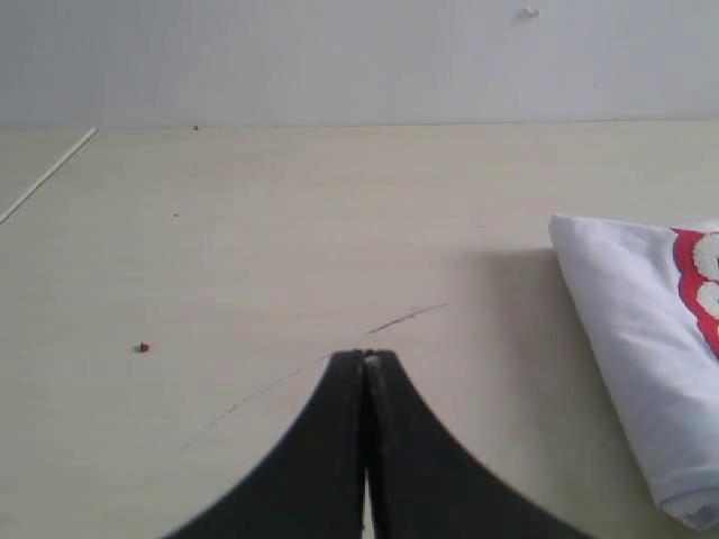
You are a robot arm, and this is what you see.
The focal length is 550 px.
Comparing point 203,301 with the T-shirt at 640,337, the object at greater depth is point 203,301.
The picture puts point 143,185 at a depth of 57.4 cm.
From the camera's viewpoint, the closer of point 508,20 and the logo at 702,281 is the logo at 702,281.
Of the two, point 83,197 and point 228,284, the one nearest the camera is point 228,284.
The picture puts point 373,257 at a depth of 45.6 cm.
